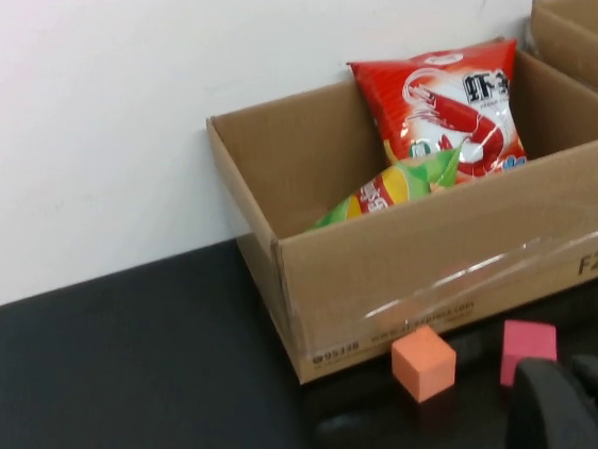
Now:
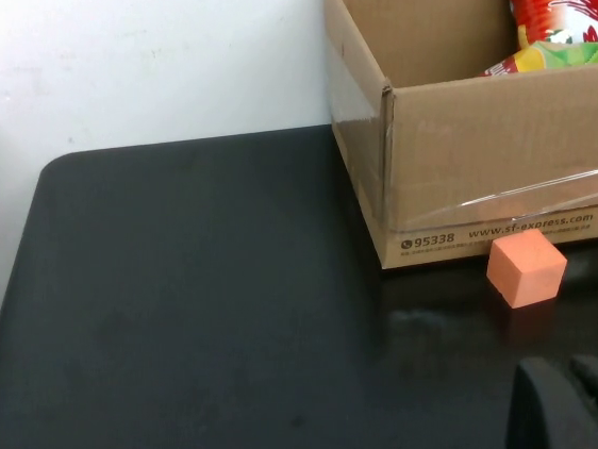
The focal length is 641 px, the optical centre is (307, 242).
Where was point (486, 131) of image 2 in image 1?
[366, 258]
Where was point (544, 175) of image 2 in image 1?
[423, 281]
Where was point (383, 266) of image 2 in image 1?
[301, 381]
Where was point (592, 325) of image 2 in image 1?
[487, 406]
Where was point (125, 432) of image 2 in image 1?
out of view
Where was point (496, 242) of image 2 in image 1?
[394, 344]
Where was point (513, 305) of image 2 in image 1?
[419, 400]
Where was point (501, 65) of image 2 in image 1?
[372, 184]
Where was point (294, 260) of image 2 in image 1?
[218, 387]
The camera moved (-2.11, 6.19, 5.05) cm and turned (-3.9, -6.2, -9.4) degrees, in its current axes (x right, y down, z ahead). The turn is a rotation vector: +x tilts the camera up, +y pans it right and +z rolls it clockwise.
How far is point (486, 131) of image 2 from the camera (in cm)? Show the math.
Same point in image 1: (366, 258)
Lens distortion: small
Corrected for the turn = (366, 258) rotated by (3.9, 6.2, 9.4) degrees = (437, 230)
Shift in y = 230 - 131 = 99 px
Pixels from centre = 230 - 242 = -12 px
Depth = (focal length * move down - pixels from centre * move ahead) / shift = (641 * 6.19 - (-12) * 5.05) / 99 = (3967.79 - (-60.6)) / 99 = 4028.39 / 99 = 40.7 cm
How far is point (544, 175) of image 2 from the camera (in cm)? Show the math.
Same point in image 1: (423, 281)
Lens distortion: small
Corrected for the turn = (423, 281) rotated by (3.9, 6.2, 9.4) degrees = (491, 263)
Shift in y = 263 - 175 = 88 px
Pixels from centre = 263 - 242 = 21 px
Depth = (focal length * move down - pixels from centre * move ahead) / shift = (641 * 6.19 - 21 * 5.05) / 88 = (3967.79 - 106.05) / 88 = 3861.74 / 88 = 43.9 cm
